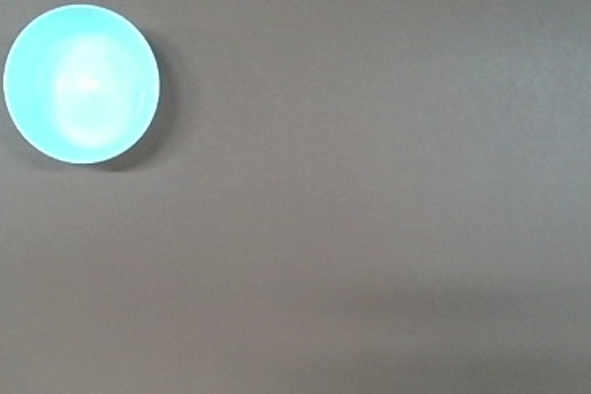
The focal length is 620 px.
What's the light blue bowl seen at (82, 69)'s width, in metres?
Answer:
My estimate is 0.120 metres.
